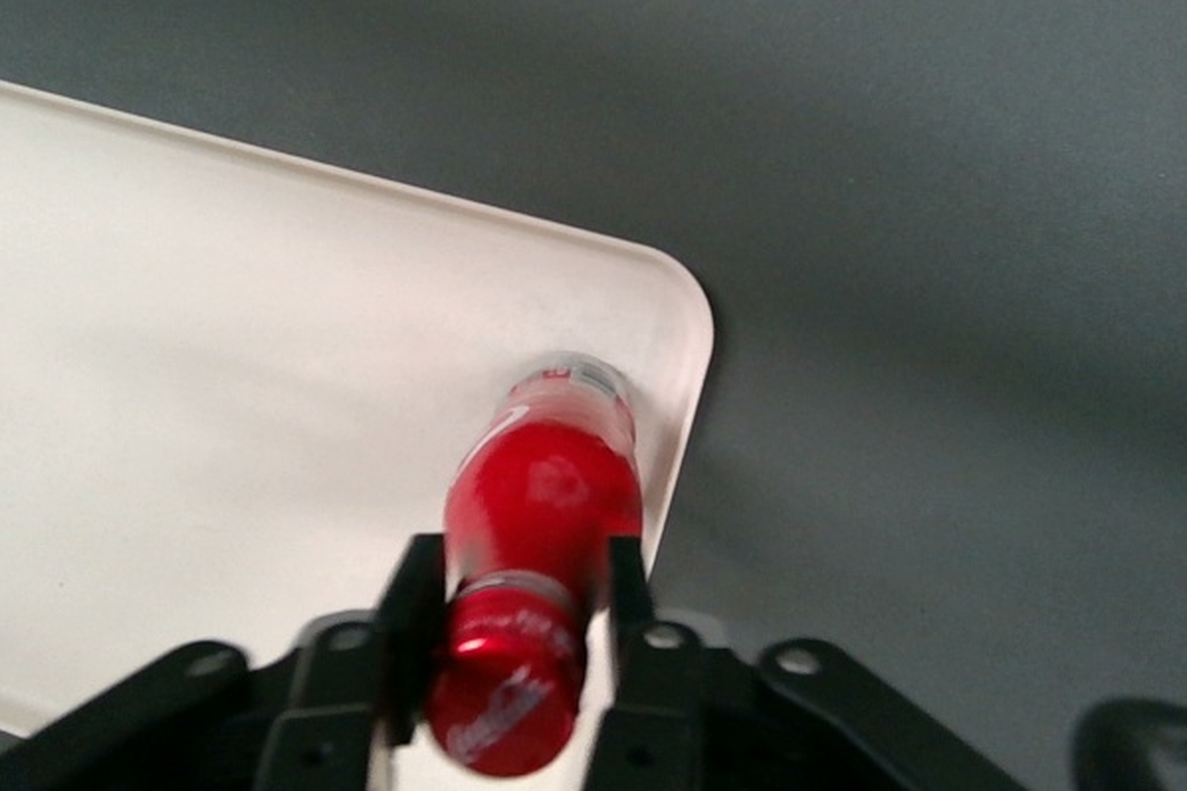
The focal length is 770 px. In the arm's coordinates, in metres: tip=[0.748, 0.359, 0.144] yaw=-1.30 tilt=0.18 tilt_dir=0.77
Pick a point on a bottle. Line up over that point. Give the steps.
Bottle: at (536, 506)
Going straight down, the gripper lands at: (513, 578)
Offset right in the image ~ 0.004 m
Offset up in the image ~ 0.014 m
Image right, in the arm's axes = (cos(yaw), sin(yaw)) = (cos(-1.30), sin(-1.30)) = (0.267, -0.964)
Image up, in the arm's axes = (-sin(yaw), cos(yaw)) = (0.964, 0.267)
Move = offset right * image right + offset up * image up = 0.004 * (0.267, -0.964) + 0.014 * (0.964, 0.267) = (0.015, 0.000) m
Goal = tip + move = (0.748, 0.359) + (0.015, 0.000) = (0.763, 0.359) m
Length of the move = sqrt(0.015**2 + 0.000**2) = 0.015 m
Lined up to begin with (within 0.02 m)? 0.015 < 0.02, so yes
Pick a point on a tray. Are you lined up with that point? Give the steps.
Tray: at (159, 415)
Going straight down, the gripper lands at: (513, 578)
Offset right in the image ~ -0.174 m
Offset up in the image ~ 0.019 m
Image right, in the arm's axes = (cos(yaw), sin(yaw)) = (cos(-1.30), sin(-1.30)) = (0.267, -0.964)
Image up, in the arm's axes = (-sin(yaw), cos(yaw)) = (0.964, 0.267)
Move = offset right * image right + offset up * image up = -0.174 * (0.267, -0.964) + 0.019 * (0.964, 0.267) = (-0.028, 0.173) m
Goal = tip + move = (0.748, 0.359) + (-0.028, 0.173) = (0.720, 0.532) m
Length of the move = sqrt((-0.028)**2 + 0.173**2) = 0.175 m
Lined up (within 0.02 m)? 0.175 >= 0.02, so no
